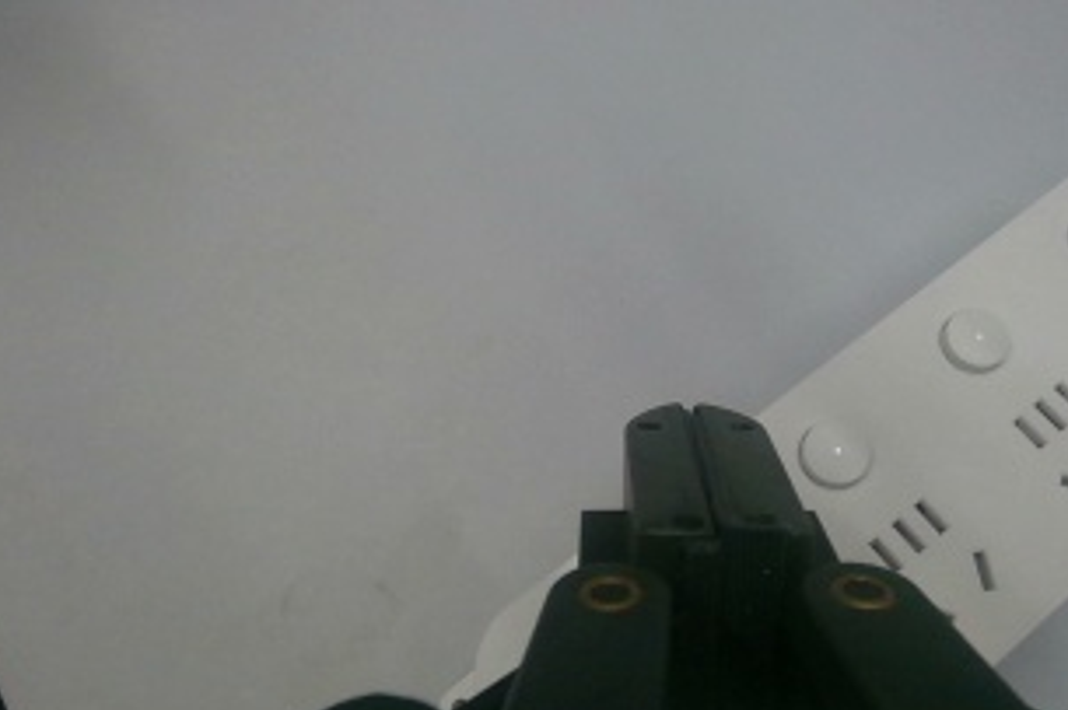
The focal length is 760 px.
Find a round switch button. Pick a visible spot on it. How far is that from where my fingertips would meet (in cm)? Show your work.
Where the fingertips would meet: at (664, 463), depth ≈ 11.2 cm
Round switch button: at (975, 334), depth ≈ 16.8 cm
Ahead = object depth - fingertip depth = 16.8 - 11.2 = 5.6 cm
Right of the fingertips ≈ 7.3 cm
Down from the fingertips ≈ -2.5 cm
Straight-line distance = sqrt(ahead^2 + right^2 + down^2) = sqrt(5.6^2 + 7.3^2 + (-2.5)^2) = 9.5 cm
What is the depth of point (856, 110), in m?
0.232
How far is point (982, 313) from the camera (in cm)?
16.9
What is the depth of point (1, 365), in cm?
20.9
